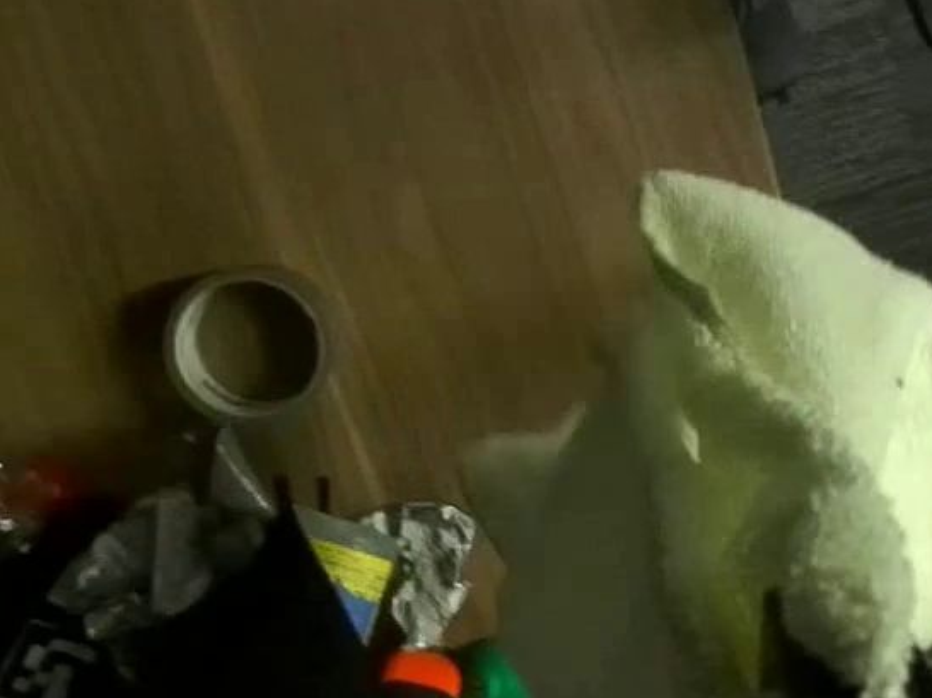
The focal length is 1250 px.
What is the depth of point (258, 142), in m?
0.700
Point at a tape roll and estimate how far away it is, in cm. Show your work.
Pixel: (246, 337)
Edges: (164, 357), (322, 331)
Apparent size = √((322 - 164)² + (357 - 331)²) = 160 px
Physical size ≈ 8.8 cm
Depth = focal length · physical size / apparent size = 1250 · 8.8 / 160 = 68.8 cm
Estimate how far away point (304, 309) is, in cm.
69.2
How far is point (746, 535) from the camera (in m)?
0.154
